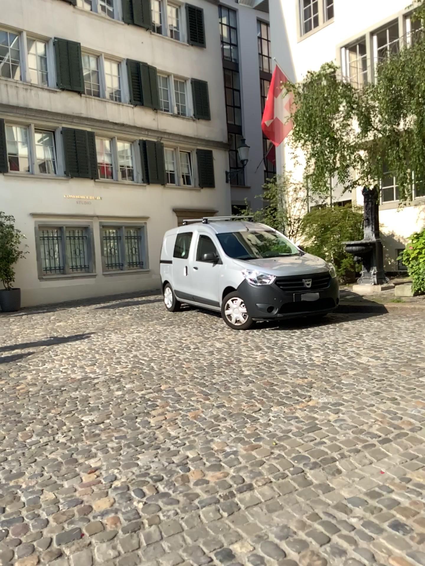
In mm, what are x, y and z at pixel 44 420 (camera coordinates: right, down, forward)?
(-1379, 1132, 3838)

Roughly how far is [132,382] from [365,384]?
2226 millimetres

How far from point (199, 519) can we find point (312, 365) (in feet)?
8.54

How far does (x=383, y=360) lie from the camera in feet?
15.2

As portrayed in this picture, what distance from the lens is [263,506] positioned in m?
2.42

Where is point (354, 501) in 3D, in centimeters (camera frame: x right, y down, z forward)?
(71, 112, 239)

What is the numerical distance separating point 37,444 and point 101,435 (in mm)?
452

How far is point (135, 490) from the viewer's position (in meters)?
2.66

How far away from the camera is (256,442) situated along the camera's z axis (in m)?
3.13

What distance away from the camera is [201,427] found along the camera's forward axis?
136 inches

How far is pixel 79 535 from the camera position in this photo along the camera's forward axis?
7.54 ft

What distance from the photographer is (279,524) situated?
2.27 metres

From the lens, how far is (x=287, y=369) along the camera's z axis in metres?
4.66

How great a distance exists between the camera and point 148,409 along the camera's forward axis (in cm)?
393

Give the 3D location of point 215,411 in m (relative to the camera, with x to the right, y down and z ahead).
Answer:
(0.01, 1.03, 3.75)

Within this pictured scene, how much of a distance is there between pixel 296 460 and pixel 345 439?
0.40 meters
